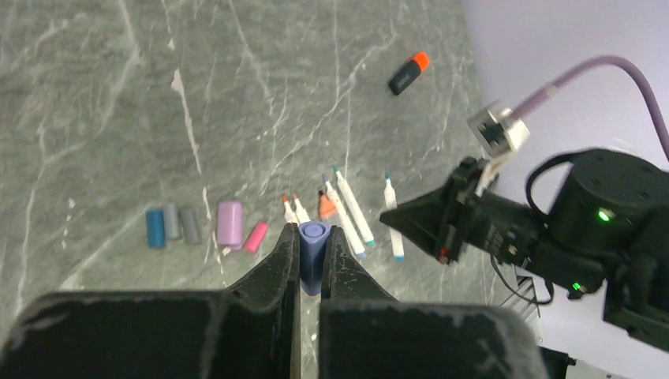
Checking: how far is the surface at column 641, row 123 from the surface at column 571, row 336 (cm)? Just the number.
44.7

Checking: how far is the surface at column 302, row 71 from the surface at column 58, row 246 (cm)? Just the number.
29.7

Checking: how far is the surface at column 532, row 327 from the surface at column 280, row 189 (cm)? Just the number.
67.4

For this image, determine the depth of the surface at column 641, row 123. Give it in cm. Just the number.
56.6

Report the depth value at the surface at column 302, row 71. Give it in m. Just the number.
0.411

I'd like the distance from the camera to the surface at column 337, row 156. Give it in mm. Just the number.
430

